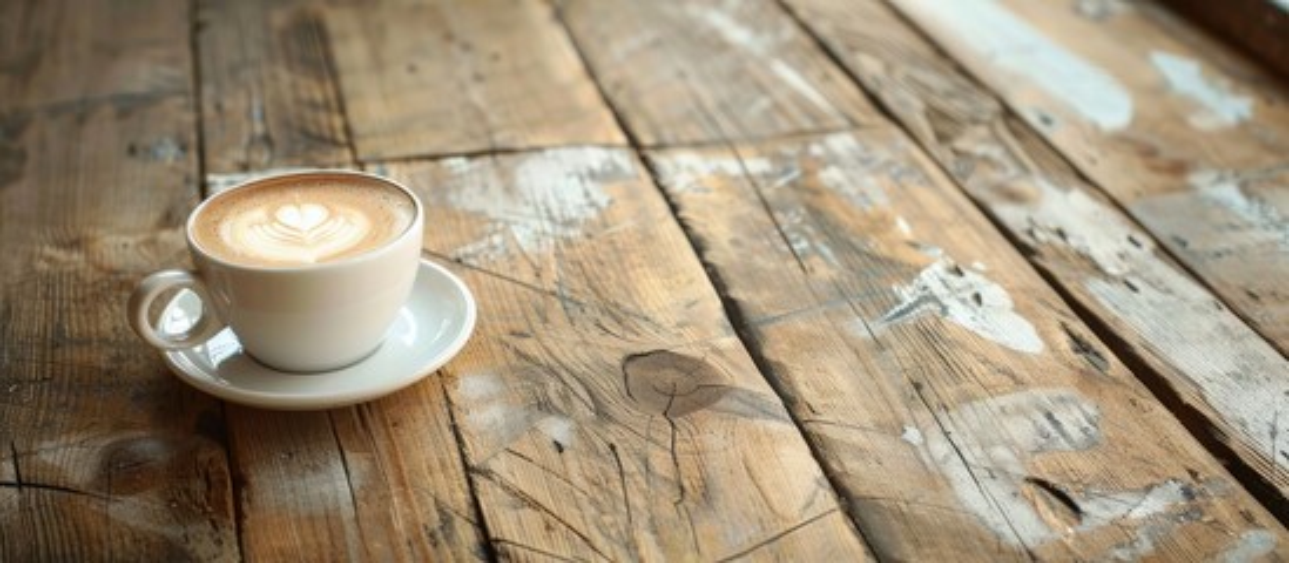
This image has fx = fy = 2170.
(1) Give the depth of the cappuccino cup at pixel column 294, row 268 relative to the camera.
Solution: 90.1 cm.
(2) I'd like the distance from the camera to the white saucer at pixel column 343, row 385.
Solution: 93.8 cm.
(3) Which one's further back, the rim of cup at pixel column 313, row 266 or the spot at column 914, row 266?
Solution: The spot at column 914, row 266.
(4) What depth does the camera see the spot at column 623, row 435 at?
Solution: 94.0 cm.
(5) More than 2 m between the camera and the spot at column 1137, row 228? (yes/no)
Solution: No.
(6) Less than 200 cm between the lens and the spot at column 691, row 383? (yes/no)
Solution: Yes.
